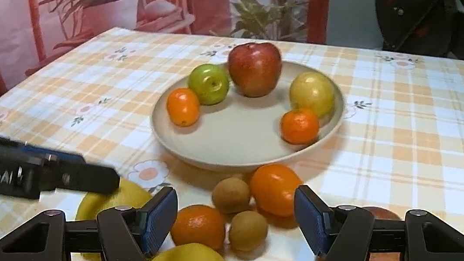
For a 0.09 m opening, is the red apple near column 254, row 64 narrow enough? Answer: yes
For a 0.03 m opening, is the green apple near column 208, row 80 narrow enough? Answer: no
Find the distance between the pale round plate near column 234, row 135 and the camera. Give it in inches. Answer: Roughly 12.6 in from the viewpoint.
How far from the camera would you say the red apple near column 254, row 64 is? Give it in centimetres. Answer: 33.8 cm or so.
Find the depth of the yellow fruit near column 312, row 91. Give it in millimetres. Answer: Close to 304 mm.
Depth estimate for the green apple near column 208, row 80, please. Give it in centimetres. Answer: 34.5 cm or so.
